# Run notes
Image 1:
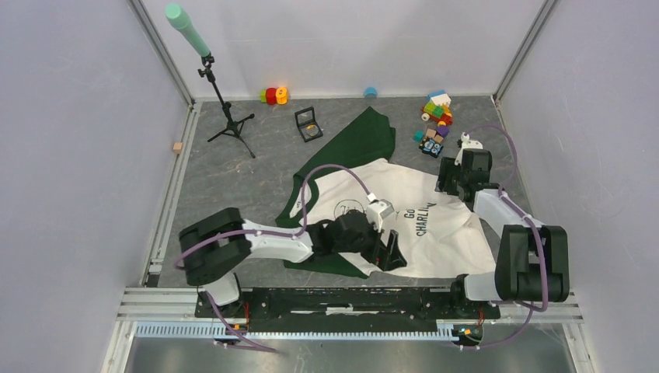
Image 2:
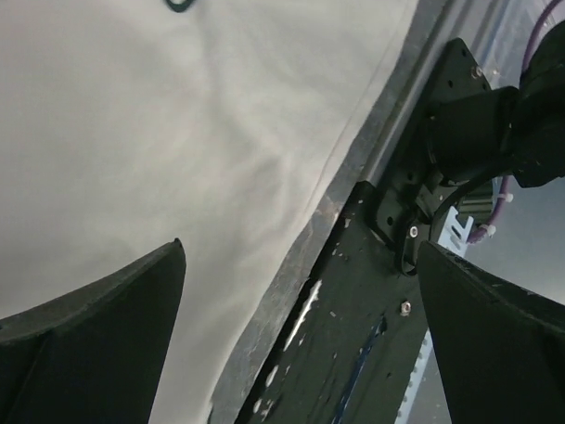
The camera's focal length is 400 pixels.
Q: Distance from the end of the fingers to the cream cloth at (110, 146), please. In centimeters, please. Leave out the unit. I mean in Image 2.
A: 9.6
